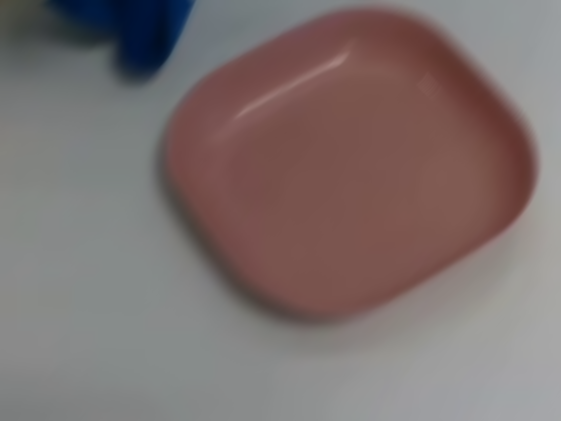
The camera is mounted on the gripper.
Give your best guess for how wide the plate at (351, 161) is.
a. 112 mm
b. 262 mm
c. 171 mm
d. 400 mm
c.

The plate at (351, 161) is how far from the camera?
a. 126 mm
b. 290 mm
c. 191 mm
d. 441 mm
d.

